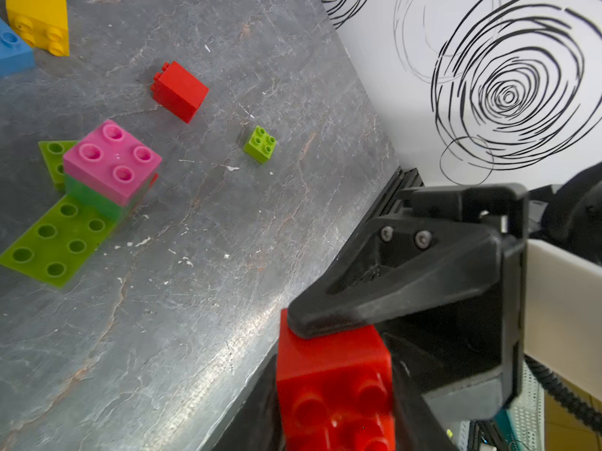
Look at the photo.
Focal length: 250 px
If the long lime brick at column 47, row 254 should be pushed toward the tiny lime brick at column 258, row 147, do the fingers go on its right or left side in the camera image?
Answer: Left.
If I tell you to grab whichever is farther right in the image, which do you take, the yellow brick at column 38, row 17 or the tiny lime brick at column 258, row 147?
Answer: The tiny lime brick.
